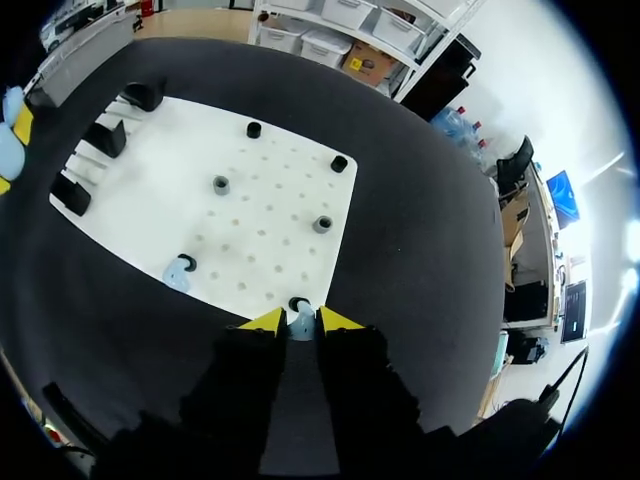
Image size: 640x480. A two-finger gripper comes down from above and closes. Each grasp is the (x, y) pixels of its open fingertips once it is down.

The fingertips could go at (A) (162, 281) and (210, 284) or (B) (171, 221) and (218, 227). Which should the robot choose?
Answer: A

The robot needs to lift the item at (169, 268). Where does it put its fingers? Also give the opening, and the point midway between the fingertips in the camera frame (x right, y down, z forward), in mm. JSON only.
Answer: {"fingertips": [[163, 269], [211, 276]], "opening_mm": 35, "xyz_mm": [-78, 26, 118]}

